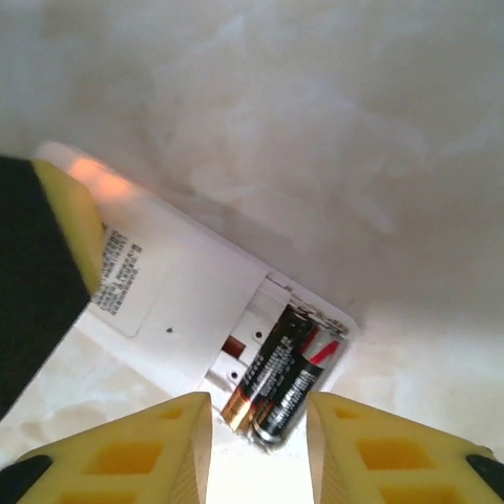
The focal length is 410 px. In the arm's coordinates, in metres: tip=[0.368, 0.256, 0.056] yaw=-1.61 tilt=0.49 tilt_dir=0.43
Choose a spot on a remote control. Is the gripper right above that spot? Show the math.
Remote control: pixel (184, 284)
Going straight down, the gripper lands at: (287, 367)
Offset right in the image ≈ -0.032 m
Offset up in the image ≈ 0.026 m
Image right, in the arm's axes = (cos(yaw), sin(yaw)) = (cos(-1.61), sin(-1.61)) = (-0.039, -0.999)
Image up, in the arm's axes = (-sin(yaw), cos(yaw)) = (0.999, -0.039)
Move = offset right × image right + offset up × image up = -0.032 × (-0.039, -0.999) + 0.026 × (0.999, -0.039) = (0.027, 0.031) m
New position = tip + move = (0.368, 0.256) + (0.027, 0.031) = (0.395, 0.287) m
Length of the move = √(0.027² + 0.031²) = 0.041 m
Lined up (within 0.02 m)? 0.041 ≥ 0.02, so no
